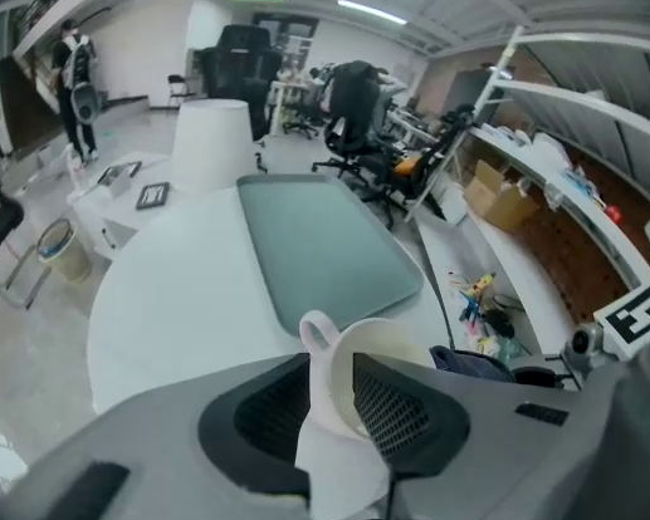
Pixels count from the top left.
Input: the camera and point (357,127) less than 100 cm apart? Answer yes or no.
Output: no
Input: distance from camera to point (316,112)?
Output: 249.5 cm
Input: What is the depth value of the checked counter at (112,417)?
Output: I don't see any checked counter in this image.
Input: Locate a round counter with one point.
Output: (181,294)
